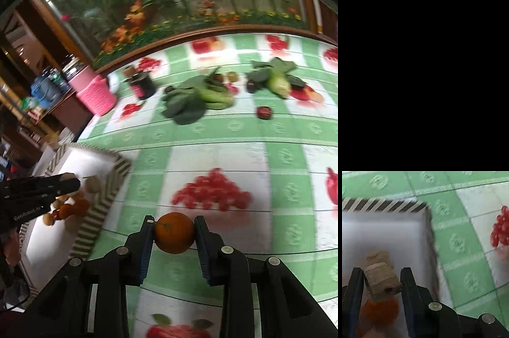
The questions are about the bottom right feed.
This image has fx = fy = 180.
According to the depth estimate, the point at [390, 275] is eleven centimetres from the camera.
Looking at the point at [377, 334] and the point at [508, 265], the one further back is the point at [508, 265].
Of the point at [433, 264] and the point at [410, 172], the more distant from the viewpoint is the point at [410, 172].
